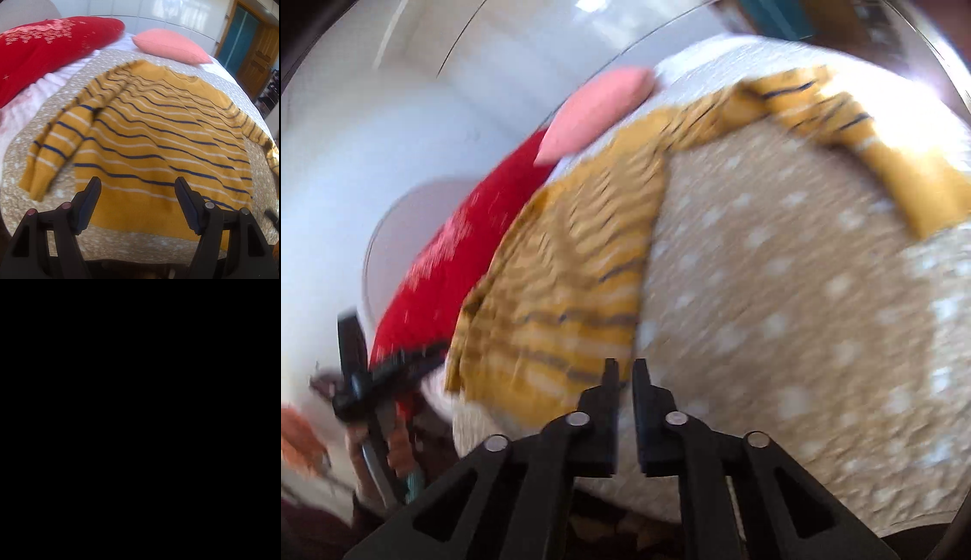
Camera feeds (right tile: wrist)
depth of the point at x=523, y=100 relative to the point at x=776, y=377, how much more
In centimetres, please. How much farther the point at x=523, y=100 is than the point at x=776, y=377 from the camera: 158.8 cm.
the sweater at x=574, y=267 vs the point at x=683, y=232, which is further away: Comparing how far the sweater at x=574, y=267 and the point at x=683, y=232 are from the camera, the farther is the sweater at x=574, y=267.
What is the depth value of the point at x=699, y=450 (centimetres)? The point at x=699, y=450 is at a depth of 6.4 cm.
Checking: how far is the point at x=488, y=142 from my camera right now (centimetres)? The z-distance from the camera to the point at x=488, y=142 is 184.7 cm.
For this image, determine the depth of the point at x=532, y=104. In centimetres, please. The depth at the point at x=532, y=104 is 175.2 cm.
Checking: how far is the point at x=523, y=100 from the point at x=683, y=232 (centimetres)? The distance of the point at x=523, y=100 from the point at x=683, y=232 is about 239.1 cm.
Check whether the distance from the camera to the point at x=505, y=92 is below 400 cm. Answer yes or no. yes
